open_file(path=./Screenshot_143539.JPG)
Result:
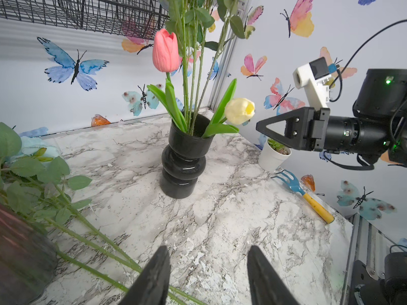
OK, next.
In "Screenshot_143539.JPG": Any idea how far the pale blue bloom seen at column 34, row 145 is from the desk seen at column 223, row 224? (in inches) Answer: 17.0 inches
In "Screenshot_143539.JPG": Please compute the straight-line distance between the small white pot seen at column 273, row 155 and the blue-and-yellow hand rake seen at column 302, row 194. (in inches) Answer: 5.9 inches
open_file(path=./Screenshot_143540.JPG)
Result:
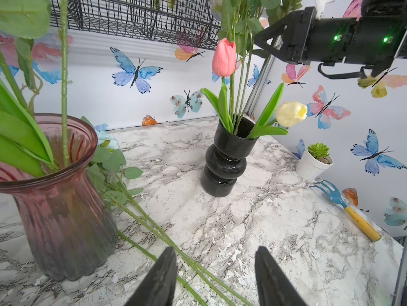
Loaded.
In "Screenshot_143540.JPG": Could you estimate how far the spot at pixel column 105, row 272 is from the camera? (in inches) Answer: 11.2 inches
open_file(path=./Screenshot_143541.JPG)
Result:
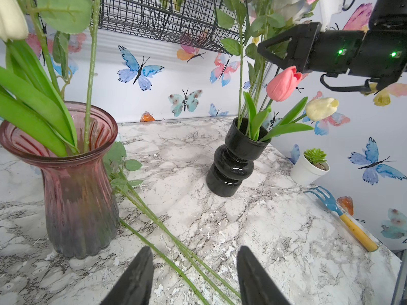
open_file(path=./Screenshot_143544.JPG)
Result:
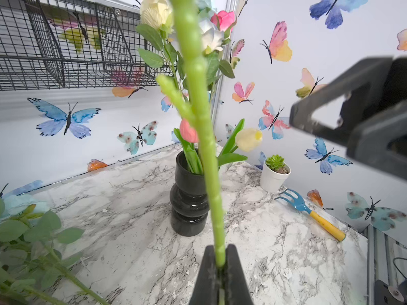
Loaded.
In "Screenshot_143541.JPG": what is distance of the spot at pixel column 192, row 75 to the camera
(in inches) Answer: 24.4 inches
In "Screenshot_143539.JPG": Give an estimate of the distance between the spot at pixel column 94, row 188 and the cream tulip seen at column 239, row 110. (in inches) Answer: 13.9 inches
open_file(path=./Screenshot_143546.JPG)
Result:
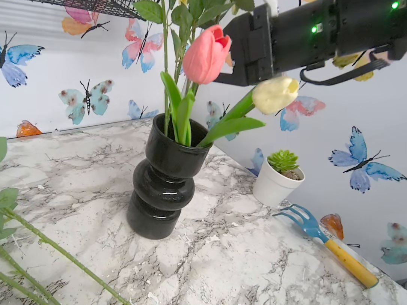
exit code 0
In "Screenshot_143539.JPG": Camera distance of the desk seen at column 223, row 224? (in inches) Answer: 16.2 inches
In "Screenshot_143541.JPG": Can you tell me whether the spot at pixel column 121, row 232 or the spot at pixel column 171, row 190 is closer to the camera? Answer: the spot at pixel column 121, row 232
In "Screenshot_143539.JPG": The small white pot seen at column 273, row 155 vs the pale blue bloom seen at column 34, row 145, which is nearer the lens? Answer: the pale blue bloom
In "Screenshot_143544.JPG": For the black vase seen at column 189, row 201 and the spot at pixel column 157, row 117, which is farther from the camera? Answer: the spot at pixel column 157, row 117
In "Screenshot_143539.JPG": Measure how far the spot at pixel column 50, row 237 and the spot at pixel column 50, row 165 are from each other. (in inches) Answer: 5.5 inches
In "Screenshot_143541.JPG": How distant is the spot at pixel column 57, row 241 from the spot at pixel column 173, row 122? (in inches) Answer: 18.9 inches
